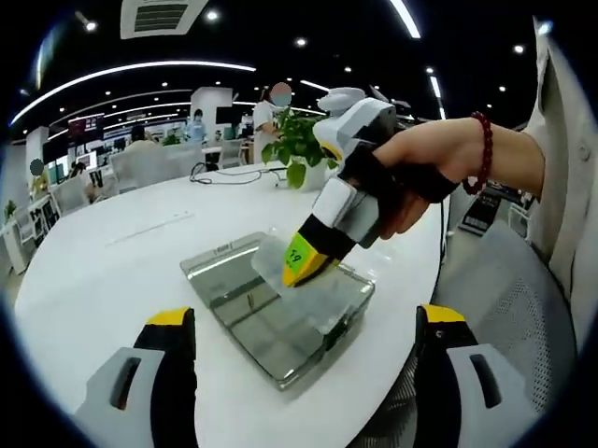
I'm wondering how far the spot at pixel column 240, row 371 is from the spot at pixel column 277, row 211.
A: 27.2cm B: 43.0cm

B

The spot at pixel column 201, row 138 and the spot at pixel column 357, row 239: which of them is farther from the lens?
A: the spot at pixel column 201, row 138 B: the spot at pixel column 357, row 239

A

Please tell me the depth of the spot at pixel column 366, row 276 as seen from the camera.
A: 17.1cm B: 30.8cm C: 9.5cm

B

Give me the depth of the spot at pixel column 328, row 382.
A: 30.8cm B: 14.9cm

B

So is the spot at pixel column 240, row 371 further from the camera than 8cm, would you say?
A: Yes B: No

A

is the spot at pixel column 350, row 362 further away than 40cm from cam
A: Yes B: No

B

